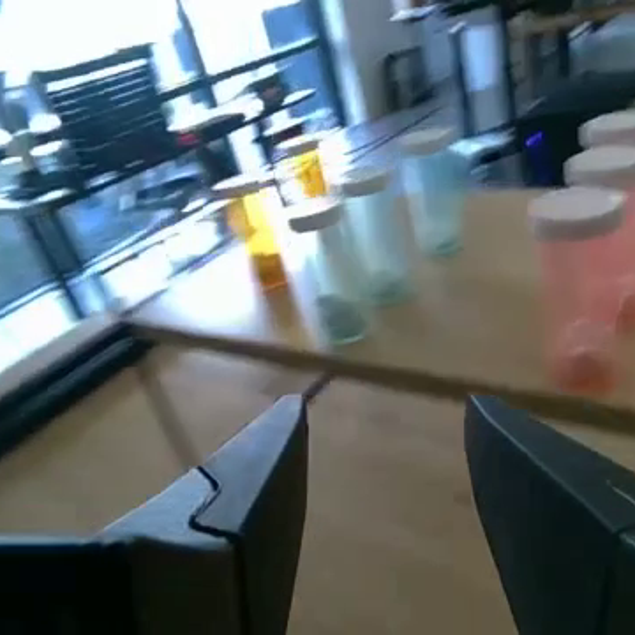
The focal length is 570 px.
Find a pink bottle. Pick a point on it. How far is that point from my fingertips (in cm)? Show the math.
Where the fingertips would meet: pixel (397, 416), depth: about 10.9 cm
Pink bottle: pixel (579, 212), depth: about 16.6 cm
Forward = object depth - fingertip depth = 16.6 - 10.9 = 5.7 cm
Right of the fingertips: about 5.9 cm
Down from the fingertips: about -4.9 cm
Straight-line distance = sqrt(forward^2 + right^2 + down^2) = sqrt(5.7^2 + 5.9^2 + (-4.9)^2) = 9.6 cm
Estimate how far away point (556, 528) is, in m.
0.073
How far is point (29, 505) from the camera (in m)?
0.448
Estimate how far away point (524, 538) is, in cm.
8.1
